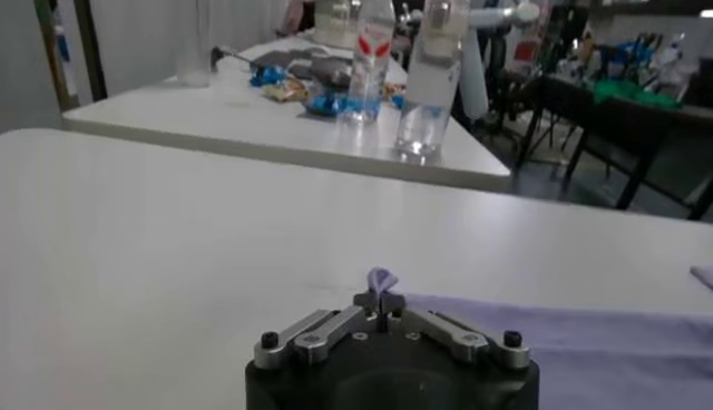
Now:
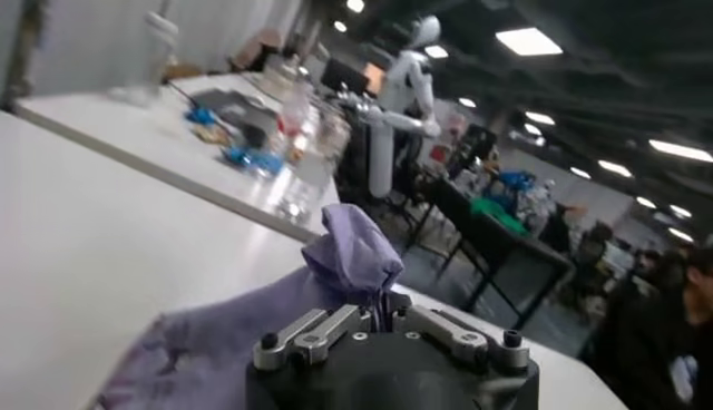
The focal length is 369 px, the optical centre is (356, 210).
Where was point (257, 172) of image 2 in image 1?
[353, 117]
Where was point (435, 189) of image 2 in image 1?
[537, 91]
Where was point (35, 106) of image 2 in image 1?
[85, 114]
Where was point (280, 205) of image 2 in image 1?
[398, 147]
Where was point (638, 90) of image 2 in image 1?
out of view
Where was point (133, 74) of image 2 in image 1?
[180, 50]
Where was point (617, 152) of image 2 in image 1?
out of view
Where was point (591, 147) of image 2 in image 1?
out of view
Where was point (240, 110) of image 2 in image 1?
[306, 62]
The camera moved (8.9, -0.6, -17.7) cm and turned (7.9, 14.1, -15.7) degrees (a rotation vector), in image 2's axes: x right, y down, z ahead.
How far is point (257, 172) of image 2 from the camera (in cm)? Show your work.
In image 1: (353, 117)
Lens distortion: small
With the camera's turn undone = (353, 117) rotated by (-7.9, -14.1, 15.7) degrees = (281, 158)
Parallax in x = 281 - 257 = 24 px
Pixels from centre = 281 - 356 = -75 px
Depth = (focal length · move right - pixels from centre · move ahead) / parallax = (369 · 8.9 - (-75) · (-17.7)) / 24 = (3284.1 - 1327.5) / 24 = 1956.6 / 24 = 81.5 cm
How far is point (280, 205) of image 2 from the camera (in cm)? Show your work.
In image 1: (398, 147)
Lens distortion: small
With the camera's turn undone = (398, 147) rotated by (-7.9, -14.1, 15.7) degrees = (316, 199)
Parallax in x = 316 - 280 = 36 px
Pixels from centre = 316 - 356 = -40 px
Depth = (focal length · move right - pixels from centre · move ahead) / parallax = (369 · 8.9 - (-40) · (-17.7)) / 36 = (3284.1 - 708) / 36 = 2576.1 / 36 = 71.6 cm
